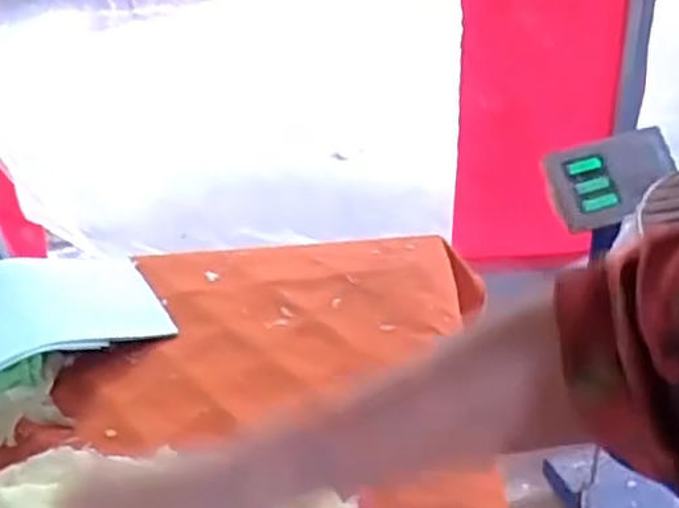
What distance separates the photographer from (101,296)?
3.260ft

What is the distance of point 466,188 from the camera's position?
2016 mm

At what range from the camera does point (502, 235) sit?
210.1cm

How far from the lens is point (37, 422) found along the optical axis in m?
0.826

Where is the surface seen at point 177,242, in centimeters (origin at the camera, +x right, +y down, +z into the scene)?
(-53.2, -3.5, 270.9)

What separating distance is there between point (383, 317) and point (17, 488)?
433 millimetres

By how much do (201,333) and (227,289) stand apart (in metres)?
0.107

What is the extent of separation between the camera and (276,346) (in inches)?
36.20

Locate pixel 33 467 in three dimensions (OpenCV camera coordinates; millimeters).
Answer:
(-283, 198, 742)

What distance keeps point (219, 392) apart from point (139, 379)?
0.329 feet

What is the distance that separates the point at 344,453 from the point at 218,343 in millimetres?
542

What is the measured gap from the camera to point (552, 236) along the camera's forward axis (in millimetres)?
2113

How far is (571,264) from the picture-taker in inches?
84.83

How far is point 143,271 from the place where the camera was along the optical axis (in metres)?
1.093

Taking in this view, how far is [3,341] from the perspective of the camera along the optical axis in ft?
2.949

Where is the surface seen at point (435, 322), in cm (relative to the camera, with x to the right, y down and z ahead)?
(10.7, 7.9, 94.1)

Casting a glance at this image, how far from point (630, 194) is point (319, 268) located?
0.717 m
